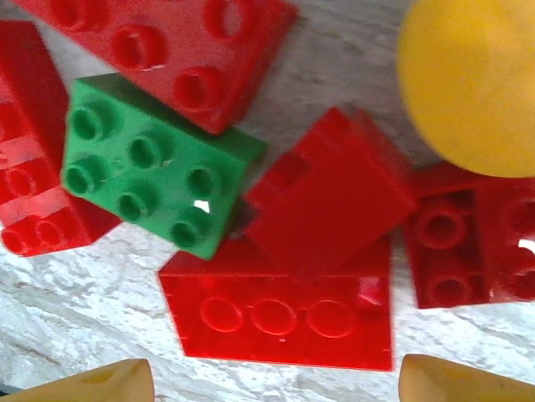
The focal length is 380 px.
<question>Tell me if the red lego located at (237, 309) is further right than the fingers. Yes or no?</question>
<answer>No</answer>
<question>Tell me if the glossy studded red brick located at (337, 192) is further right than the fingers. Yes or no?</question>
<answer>Yes</answer>
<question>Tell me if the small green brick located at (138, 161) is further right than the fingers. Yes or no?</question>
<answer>No</answer>
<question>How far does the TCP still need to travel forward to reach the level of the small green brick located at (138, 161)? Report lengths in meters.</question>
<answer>Roughly 0.023 m ahead of the tips.</answer>
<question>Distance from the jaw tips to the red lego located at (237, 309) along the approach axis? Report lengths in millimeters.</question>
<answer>Roughly 19 mm ahead of the tips.</answer>
